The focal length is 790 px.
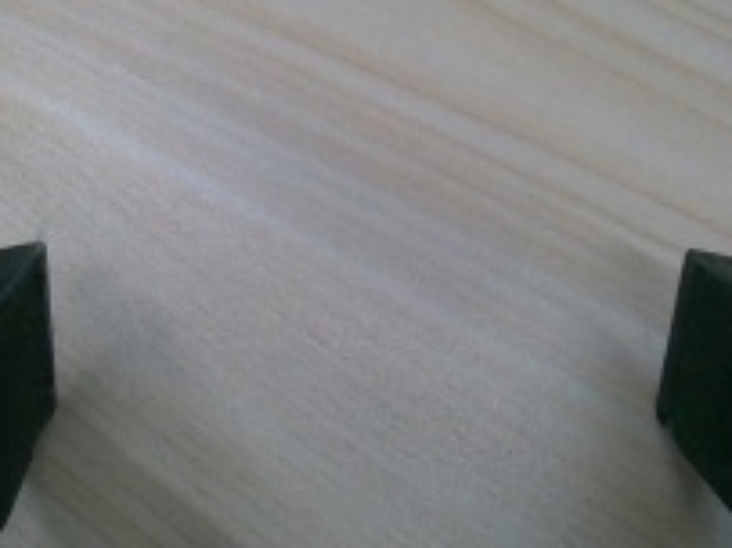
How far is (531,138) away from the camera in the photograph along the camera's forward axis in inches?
5.01

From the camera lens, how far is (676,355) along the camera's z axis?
0.09 m

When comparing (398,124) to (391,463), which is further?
(398,124)

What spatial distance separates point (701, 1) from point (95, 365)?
0.395 feet

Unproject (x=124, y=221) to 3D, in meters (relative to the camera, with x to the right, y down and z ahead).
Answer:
(-0.036, -0.008, 0.114)

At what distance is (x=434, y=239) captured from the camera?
0.12 metres

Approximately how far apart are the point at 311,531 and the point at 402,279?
37 mm

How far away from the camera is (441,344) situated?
0.11 meters

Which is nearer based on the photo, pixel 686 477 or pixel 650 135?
pixel 686 477

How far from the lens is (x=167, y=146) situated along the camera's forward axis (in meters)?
0.12

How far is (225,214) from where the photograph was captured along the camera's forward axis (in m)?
0.12

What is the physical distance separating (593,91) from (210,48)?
0.06 meters

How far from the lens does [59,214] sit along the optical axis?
113 millimetres

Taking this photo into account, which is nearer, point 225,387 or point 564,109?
point 225,387

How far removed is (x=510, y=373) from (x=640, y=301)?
2.3cm

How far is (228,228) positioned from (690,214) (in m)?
0.07

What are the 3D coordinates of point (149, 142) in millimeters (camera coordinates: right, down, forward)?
(-34, -21, 120)

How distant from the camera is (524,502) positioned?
103 mm

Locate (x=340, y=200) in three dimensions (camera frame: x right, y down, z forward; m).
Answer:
(-0.004, -0.011, 0.119)

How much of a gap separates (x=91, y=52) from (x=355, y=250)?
5.7 centimetres

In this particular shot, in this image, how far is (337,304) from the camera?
111mm
